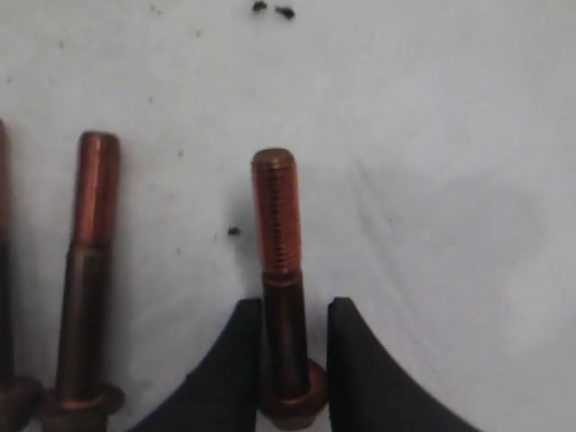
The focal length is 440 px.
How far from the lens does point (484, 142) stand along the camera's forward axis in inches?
5.27

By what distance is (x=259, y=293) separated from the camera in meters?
0.121

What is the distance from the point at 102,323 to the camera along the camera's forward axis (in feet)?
0.341

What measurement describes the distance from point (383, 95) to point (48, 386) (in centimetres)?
11.4

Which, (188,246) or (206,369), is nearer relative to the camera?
(206,369)

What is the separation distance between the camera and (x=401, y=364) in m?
0.134

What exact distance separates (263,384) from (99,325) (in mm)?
41

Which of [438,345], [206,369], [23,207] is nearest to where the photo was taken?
[206,369]

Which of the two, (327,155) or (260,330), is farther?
(327,155)

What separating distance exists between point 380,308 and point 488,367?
4.4 cm

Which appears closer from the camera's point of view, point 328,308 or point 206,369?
point 206,369

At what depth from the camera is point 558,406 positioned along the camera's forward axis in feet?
0.499

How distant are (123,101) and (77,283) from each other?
0.044 m

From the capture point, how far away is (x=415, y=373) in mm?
136

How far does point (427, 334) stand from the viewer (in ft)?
0.445

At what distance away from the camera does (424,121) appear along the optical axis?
0.420 feet

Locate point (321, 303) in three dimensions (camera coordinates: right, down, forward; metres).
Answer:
(0.006, 0.031, 0.125)

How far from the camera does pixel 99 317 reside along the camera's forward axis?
0.103 metres

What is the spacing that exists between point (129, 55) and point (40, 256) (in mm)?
52

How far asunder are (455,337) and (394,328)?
22 mm

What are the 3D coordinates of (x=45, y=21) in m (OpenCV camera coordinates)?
(-0.058, -0.040, 0.101)

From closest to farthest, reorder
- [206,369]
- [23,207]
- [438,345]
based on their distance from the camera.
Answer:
[206,369] → [23,207] → [438,345]

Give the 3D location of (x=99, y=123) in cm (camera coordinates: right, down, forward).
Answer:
(-4.8, -1.7, 10.6)
